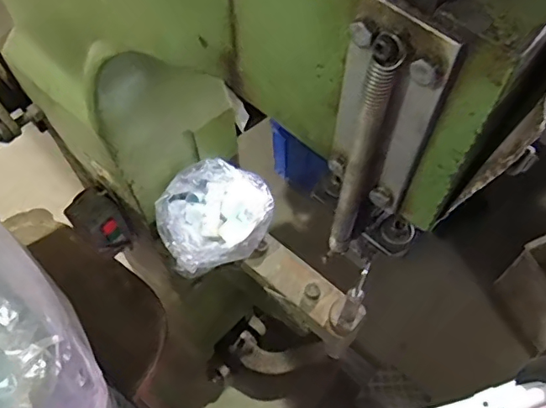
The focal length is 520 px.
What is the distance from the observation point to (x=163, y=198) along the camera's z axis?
59.7 centimetres

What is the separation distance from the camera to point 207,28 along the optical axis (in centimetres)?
27.9

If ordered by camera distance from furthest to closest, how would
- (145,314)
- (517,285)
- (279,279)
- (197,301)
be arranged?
(517,285)
(197,301)
(145,314)
(279,279)

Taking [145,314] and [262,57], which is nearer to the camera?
[262,57]

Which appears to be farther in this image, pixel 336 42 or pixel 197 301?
pixel 197 301

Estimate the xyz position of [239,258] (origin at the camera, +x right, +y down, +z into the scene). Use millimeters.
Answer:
(-39, 64, 608)

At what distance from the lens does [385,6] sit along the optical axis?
0.579 ft

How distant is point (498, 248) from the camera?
1895mm

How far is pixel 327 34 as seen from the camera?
217mm

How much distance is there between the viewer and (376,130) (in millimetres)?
213

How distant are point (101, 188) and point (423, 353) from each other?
1055 mm

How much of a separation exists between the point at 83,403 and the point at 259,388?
36.77 inches

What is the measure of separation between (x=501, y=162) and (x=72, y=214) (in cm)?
56.9

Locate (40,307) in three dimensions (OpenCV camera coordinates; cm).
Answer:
(-19.3, 8.6, 43.5)

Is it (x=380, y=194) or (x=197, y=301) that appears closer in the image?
(x=380, y=194)

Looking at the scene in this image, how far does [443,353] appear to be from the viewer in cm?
140.8

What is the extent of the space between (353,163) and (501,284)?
136.9cm

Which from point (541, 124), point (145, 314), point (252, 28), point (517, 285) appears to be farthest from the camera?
point (517, 285)

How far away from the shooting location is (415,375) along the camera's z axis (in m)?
1.422

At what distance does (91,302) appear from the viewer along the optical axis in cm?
82.6

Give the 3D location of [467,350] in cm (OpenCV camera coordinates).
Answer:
(52.3, 39.5, 139.7)

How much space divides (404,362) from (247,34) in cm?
132.6

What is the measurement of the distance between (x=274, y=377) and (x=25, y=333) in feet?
3.293
